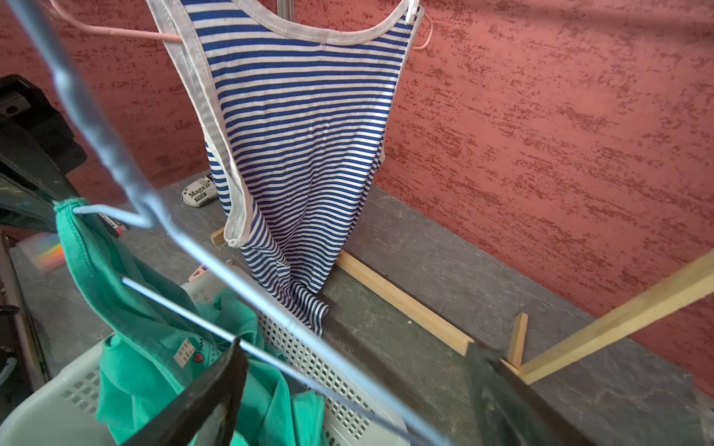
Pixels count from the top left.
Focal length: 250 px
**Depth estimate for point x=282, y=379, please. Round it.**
About 34 cm.

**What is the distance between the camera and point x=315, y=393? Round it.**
About 34 cm.

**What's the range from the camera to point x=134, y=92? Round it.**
About 55 cm.

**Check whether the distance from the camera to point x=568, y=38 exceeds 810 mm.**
No.

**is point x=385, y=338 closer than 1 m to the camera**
Yes.

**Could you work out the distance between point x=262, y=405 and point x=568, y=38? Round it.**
About 64 cm.

